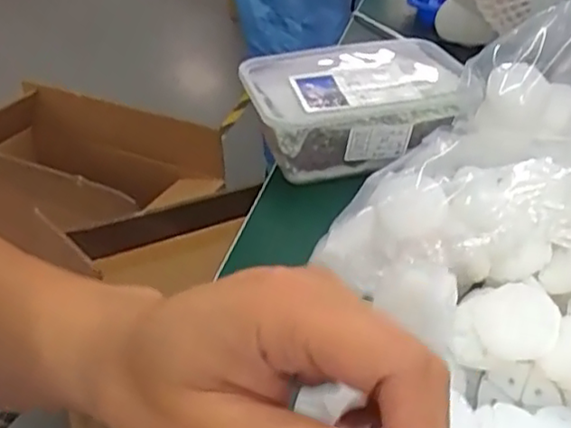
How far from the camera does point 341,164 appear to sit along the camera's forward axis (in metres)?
0.490

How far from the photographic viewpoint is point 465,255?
30.7cm

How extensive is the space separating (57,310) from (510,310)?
0.684 ft

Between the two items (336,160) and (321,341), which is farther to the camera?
(336,160)

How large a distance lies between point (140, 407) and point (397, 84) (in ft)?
1.156

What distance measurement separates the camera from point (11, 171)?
3.706ft

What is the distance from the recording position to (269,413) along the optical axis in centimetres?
21.4

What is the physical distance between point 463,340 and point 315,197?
215 mm

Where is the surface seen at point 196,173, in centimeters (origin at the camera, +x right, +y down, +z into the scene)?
(-17.0, -7.8, 126.0)

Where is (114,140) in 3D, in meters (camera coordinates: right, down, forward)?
(-0.353, -0.153, 1.369)

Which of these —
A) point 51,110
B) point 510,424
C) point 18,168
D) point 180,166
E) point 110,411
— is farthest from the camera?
point 51,110

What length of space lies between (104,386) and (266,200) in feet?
0.997

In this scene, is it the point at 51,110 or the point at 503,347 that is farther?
the point at 51,110

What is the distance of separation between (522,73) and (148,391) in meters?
0.305

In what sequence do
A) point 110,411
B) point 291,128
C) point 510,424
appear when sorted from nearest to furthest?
1. point 110,411
2. point 510,424
3. point 291,128

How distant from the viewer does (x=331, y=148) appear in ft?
1.615

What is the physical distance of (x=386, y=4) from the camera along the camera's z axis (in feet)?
3.019

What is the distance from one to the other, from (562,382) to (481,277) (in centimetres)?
6.7

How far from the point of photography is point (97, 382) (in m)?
0.244

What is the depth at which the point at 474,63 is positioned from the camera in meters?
0.435

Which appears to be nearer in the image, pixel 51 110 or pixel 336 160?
pixel 336 160

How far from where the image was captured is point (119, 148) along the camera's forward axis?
1.369m

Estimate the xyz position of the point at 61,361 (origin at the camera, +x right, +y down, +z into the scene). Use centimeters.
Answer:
(-8.6, 5.7, 26.0)
